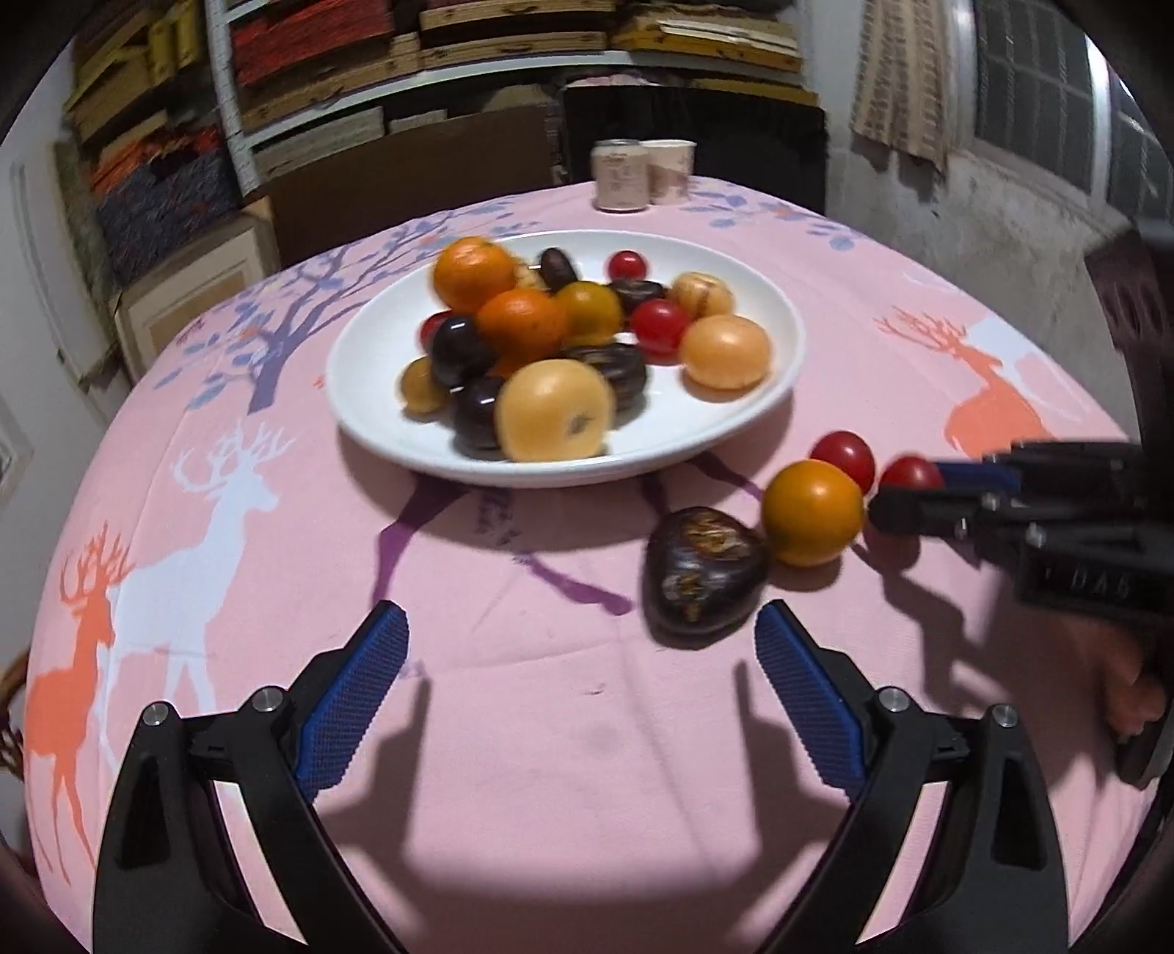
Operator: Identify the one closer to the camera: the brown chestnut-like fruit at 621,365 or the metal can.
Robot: The brown chestnut-like fruit
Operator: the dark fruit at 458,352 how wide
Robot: Approximately 24 mm
